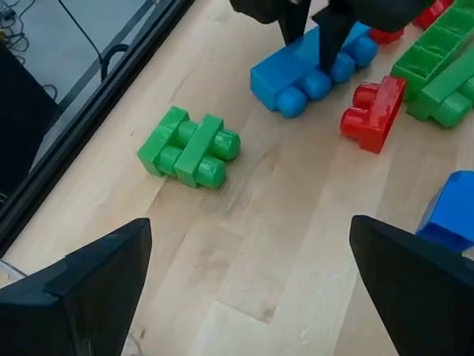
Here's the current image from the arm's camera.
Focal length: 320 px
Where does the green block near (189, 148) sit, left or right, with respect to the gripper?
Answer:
Left.
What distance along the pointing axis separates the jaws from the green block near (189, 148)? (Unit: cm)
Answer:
18.7 cm.
